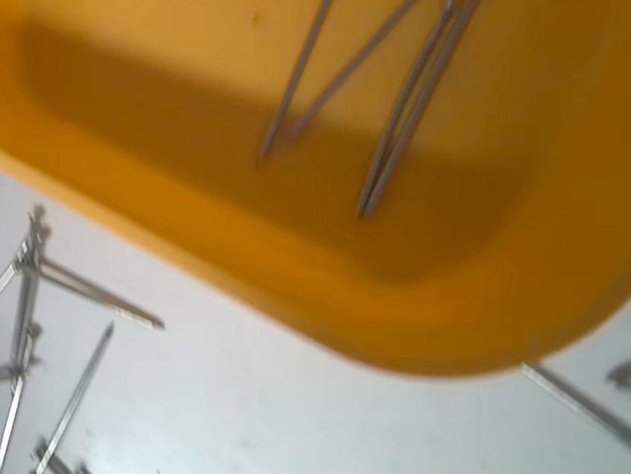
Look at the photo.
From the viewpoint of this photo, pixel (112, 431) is 20.7 centimeters away.
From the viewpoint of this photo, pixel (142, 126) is 20.5 centimeters away.
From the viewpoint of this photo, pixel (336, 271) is 19.5 centimeters away.
